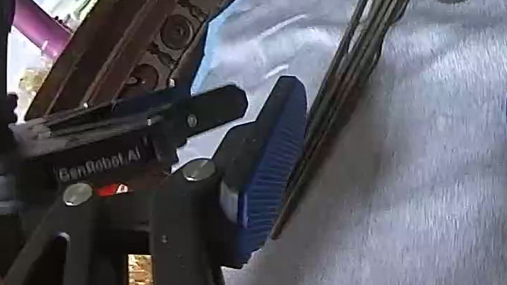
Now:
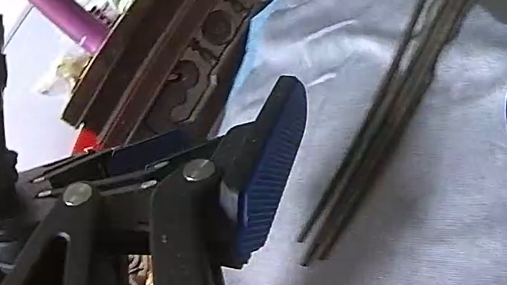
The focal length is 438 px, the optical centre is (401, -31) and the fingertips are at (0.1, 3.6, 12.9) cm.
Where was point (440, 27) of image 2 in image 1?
[385, 10]
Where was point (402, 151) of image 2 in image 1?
[350, 127]
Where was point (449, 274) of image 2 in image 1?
[396, 240]
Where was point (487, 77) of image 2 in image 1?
[429, 50]
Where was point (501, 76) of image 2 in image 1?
[442, 48]
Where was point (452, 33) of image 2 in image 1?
[396, 14]
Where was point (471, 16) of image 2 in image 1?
out of view
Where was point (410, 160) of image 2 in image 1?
[358, 135]
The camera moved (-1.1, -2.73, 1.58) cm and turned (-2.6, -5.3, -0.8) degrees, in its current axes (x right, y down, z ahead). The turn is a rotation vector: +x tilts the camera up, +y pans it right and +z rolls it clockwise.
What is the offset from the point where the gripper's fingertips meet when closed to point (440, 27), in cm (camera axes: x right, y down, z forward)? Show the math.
Match in image 1: (385, 10)
Lens distortion: small
Without the rotation = (385, 10) rotated by (2.6, 5.3, 0.8) degrees = (425, -10)
Disparity in y = -10 − 27 = -37 px
Pixels from centre = -10 − (-31) = 21 px
Depth = (focal length × move down − pixels from centre × move ahead) / disparity = (438 × (-2.73) − 21 × 1.58) / (-37) = (-1195.74 − 33.18) / (-37) = -1228.92 / (-37) = 33.2 cm
Right of the camera = (x − centre x) × depth / focal length = (440 − 401) × 33.2 / 438 = 3.0 cm
Down from the camera = (y − centre y) × depth / focal length = (27 − (-31)) × 33.2 / 438 = 4.4 cm
Offset = (right, down, depth) − fingertips = (3.0, 4.4, 33.2) − (0.1, 3.6, 12.9) = (2.9, 0.8, 20.3) cm
Would the fingertips close on that exact spot? no
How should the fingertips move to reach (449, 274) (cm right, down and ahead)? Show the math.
Match in image 1: (396, 240)
Lens distortion: too large to triangulate
Depth by eye ≈ 18.8 cm
Right of the camera ≈ 2.5 cm
Down from the camera ≈ 16.0 cm
Offset = (right, down, depth) − fingertips = (2.5, 16.0, 18.8) − (0.1, 3.6, 12.9) = (2.4, 12.4, 5.9) cm
Would the fingertips close on that exact spot? no
